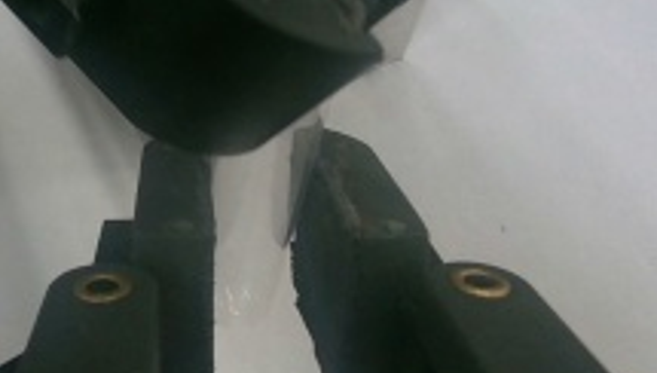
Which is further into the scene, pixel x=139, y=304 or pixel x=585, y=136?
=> pixel x=585, y=136
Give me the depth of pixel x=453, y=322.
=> 71 mm
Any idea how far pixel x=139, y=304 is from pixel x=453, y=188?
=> 179 mm
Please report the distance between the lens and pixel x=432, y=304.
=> 75 mm
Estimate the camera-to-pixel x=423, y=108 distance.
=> 251 mm
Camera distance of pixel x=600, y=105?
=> 265 mm
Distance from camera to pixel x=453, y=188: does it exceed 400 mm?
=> no
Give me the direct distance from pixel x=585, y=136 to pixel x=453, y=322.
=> 203 mm
